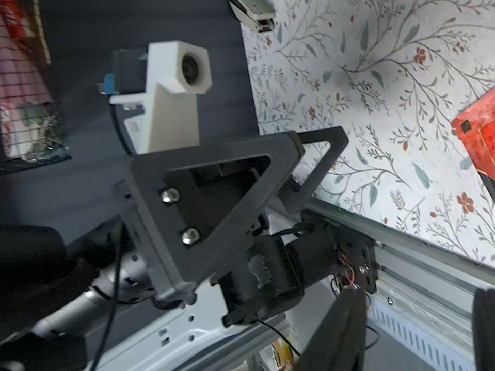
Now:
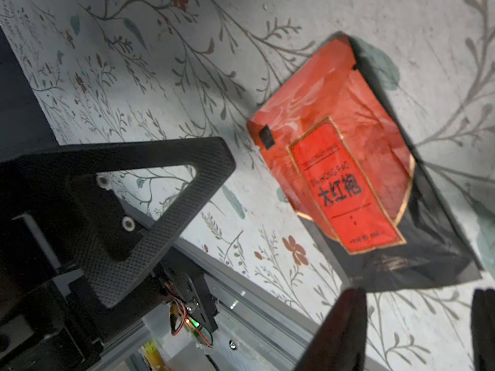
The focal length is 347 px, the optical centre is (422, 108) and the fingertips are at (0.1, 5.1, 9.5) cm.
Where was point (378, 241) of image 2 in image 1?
out of view
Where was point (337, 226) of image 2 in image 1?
out of view
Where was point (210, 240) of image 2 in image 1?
[391, 213]
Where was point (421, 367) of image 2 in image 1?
out of view
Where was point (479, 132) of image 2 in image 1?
out of view
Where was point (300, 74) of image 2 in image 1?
[494, 90]
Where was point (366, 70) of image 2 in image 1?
out of view
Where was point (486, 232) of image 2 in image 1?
out of view
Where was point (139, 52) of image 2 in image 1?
[375, 89]
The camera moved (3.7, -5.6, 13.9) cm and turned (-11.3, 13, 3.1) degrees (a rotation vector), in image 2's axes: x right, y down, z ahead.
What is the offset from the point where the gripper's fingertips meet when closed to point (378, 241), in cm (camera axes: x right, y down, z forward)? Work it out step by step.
Same point in image 1: out of view, so can't triangulate
Estimated depth ≈ 13.5 cm
Right of the camera ≈ -1.7 cm
Down from the camera ≈ 4.8 cm
Offset = (right, down, depth) − fingertips = (-1.7, 4.8, 13.5) − (0.1, 5.1, 9.5) = (-1.8, -0.3, 4.0) cm
Between the fingers? no
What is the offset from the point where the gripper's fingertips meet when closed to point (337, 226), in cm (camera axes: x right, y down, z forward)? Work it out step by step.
Same point in image 1: out of view, so can't triangulate
Estimated depth ≈ 14.6 cm
Right of the camera ≈ -3.5 cm
Down from the camera ≈ 4.6 cm
Offset = (right, down, depth) − fingertips = (-3.5, 4.6, 14.6) − (0.1, 5.1, 9.5) = (-3.6, -0.5, 5.1) cm
Between the fingers? no
